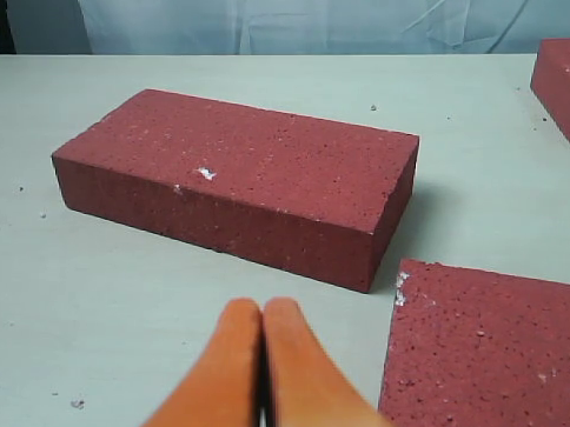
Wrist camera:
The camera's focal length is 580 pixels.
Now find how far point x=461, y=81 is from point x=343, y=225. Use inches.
13.2 inches.
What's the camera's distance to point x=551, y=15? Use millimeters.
659 millimeters.
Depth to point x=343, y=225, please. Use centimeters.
33.9 centimeters.
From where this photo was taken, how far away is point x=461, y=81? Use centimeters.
60.5 centimeters.
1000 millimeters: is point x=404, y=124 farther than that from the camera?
No.
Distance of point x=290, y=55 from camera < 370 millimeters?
No.
